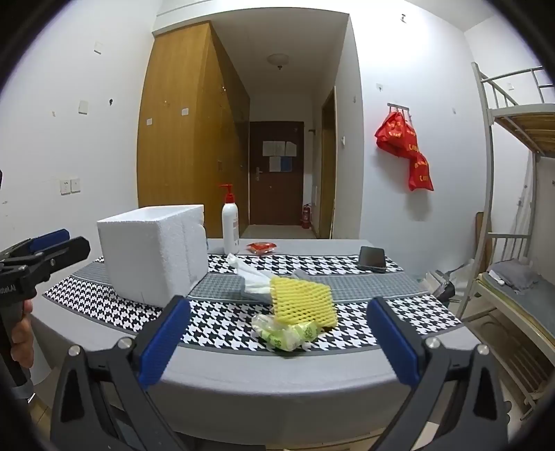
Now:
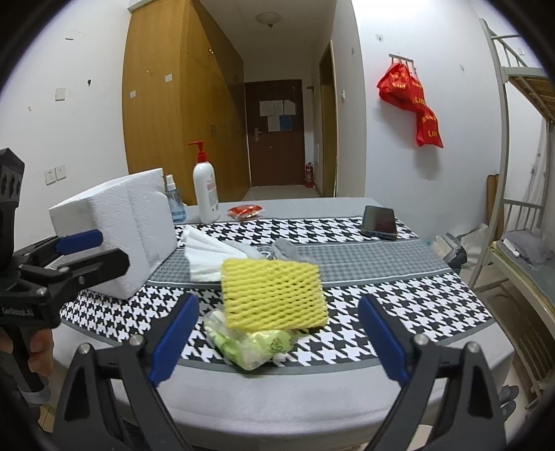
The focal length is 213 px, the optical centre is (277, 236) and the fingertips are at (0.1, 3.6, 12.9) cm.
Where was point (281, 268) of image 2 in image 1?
[307, 285]
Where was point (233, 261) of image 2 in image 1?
[278, 278]
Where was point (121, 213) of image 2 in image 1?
[177, 238]
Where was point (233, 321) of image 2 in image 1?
[281, 315]
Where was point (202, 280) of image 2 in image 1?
[252, 292]
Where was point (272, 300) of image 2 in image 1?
[303, 305]
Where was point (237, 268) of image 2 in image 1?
[281, 283]
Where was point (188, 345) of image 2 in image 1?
[236, 341]
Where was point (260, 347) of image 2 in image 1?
[298, 333]
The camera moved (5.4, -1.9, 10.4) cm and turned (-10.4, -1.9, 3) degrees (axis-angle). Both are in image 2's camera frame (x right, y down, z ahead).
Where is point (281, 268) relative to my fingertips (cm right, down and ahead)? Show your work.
Same point in image 1: (307, 285)
Lens distortion: small
Without the rotation = (307, 285) rotated by (10.4, 1.9, -3) degrees = (315, 244)
Parallax in x = 315 - 281 = 34 px
Pixels from centre = 315 - 277 = 38 px
Depth = (focal length · move right - pixels from centre · move ahead) / parallax = (213 · 5.4 - 38 · 10.4) / 34 = (1150.2 - 395.2) / 34 = 755 / 34 = 22.2 cm
Right of the camera = (x - centre x) · depth / focal length = (281 - 277) · 22.2 / 213 = 0.4 cm
Down from the camera = (y - centre y) · depth / focal length = (268 - 236) · 22.2 / 213 = 3.3 cm
From the fingertips = (right, down, depth) - fingertips = (0.4, 3.3, 22.2) - (0.1, 3.6, 12.9) = (0.3, -0.3, 9.3) cm
Between the fingers? no
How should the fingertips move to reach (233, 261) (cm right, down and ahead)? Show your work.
Same point in image 1: (278, 278)
Lens distortion: small
Without the rotation = (278, 278) rotated by (10.4, 1.9, -3) degrees = (286, 239)
Parallax in x = 286 - 233 = 53 px
Pixels from centre = 286 - 277 = 9 px
Depth = (focal length · move right - pixels from centre · move ahead) / parallax = (213 · 5.4 - 9 · 10.4) / 53 = (1150.2 - 93.6) / 53 = 1056.6 / 53 = 19.9 cm
Right of the camera = (x - centre x) · depth / focal length = (233 - 277) · 19.9 / 213 = -4.1 cm
Down from the camera = (y - centre y) · depth / focal length = (261 - 236) · 19.9 / 213 = 2.3 cm
From the fingertips = (right, down, depth) - fingertips = (-4.1, 2.3, 19.9) - (0.1, 3.6, 12.9) = (-4.2, -1.3, 7.0) cm
Between the fingers? no
